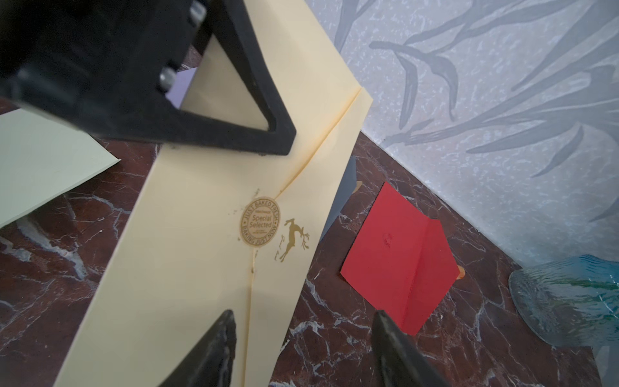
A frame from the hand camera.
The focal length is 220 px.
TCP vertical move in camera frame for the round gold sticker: up
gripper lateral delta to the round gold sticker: left by 23 millimetres
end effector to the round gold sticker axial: 34 millimetres
